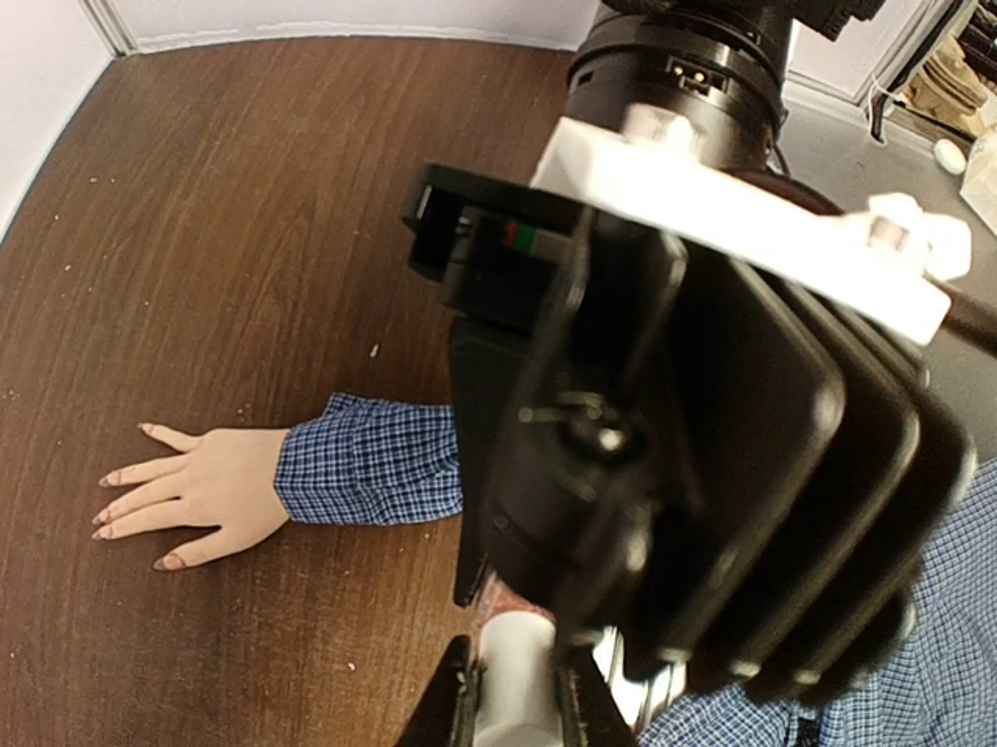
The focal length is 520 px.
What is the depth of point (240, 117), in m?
0.44
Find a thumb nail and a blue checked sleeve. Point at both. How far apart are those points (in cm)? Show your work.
Thumb nail: at (167, 564), depth ≈ 29.7 cm
Blue checked sleeve: at (376, 462), depth ≈ 29.5 cm
Difference in the image plane ≈ 18.0 cm
Depth difference = 29.7 − 29.5 = 0.2 cm
Total distance = √(difference in the image plane² + depth difference²) = √(18.0² + 0.2²) = 18.0 cm
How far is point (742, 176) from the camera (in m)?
0.11
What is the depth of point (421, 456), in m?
0.30
